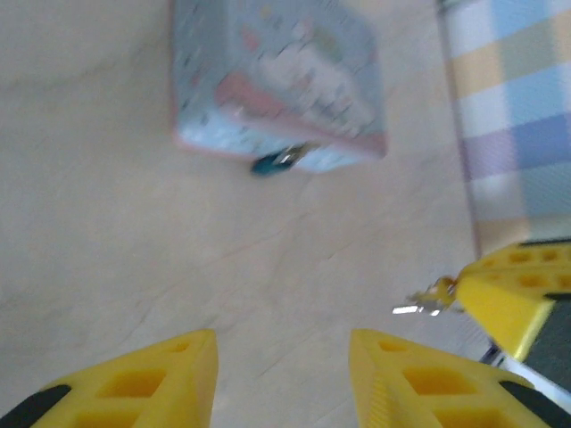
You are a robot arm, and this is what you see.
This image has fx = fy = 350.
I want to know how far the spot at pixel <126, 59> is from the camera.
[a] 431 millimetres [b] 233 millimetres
[b] 233 millimetres
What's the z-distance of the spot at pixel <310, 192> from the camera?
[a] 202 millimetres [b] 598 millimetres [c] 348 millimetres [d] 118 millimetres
[c] 348 millimetres
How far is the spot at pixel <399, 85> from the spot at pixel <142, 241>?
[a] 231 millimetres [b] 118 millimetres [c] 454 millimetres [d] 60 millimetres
[c] 454 millimetres
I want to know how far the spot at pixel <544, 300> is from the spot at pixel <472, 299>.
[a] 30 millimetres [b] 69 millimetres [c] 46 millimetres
[a] 30 millimetres
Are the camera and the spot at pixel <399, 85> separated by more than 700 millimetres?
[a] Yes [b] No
[b] No
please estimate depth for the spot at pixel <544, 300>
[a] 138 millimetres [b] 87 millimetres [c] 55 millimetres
[a] 138 millimetres
